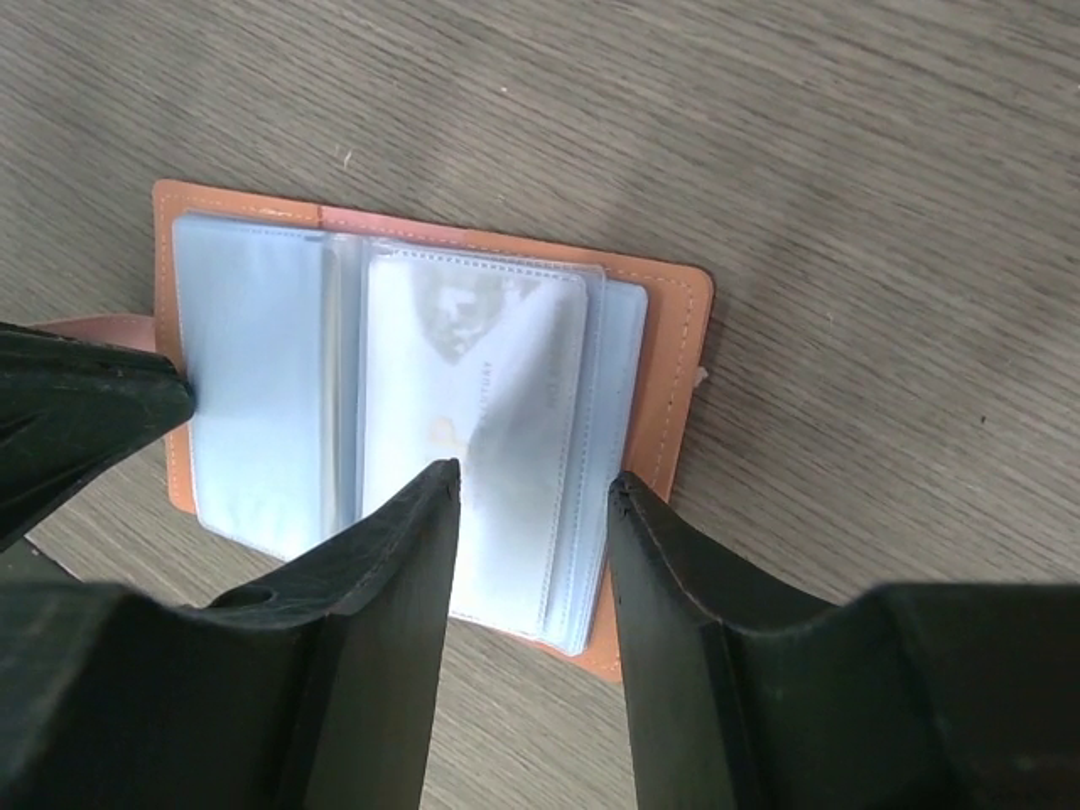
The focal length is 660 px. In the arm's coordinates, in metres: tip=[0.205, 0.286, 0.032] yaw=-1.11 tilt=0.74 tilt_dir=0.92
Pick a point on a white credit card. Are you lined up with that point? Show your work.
White credit card: at (469, 361)
Where the gripper would land, going straight down: (544, 472)
Error right in the picture: about -0.018 m
Error up in the picture: about 0.025 m
Picture right, in the arm's axes = (cos(yaw), sin(yaw)) = (cos(-1.11), sin(-1.11)) = (0.445, -0.896)
Picture up, in the arm's axes = (-sin(yaw), cos(yaw)) = (0.896, 0.445)
Move = error right * picture right + error up * picture up = -0.018 * (0.445, -0.896) + 0.025 * (0.896, 0.445) = (0.014, 0.027) m
Target = tip + move = (0.205, 0.286) + (0.014, 0.027) = (0.219, 0.313) m
Distance to move = sqrt(0.014^2 + 0.027^2) = 0.030 m
Lined up (within 0.02 m)? 0.030 >= 0.02, so no
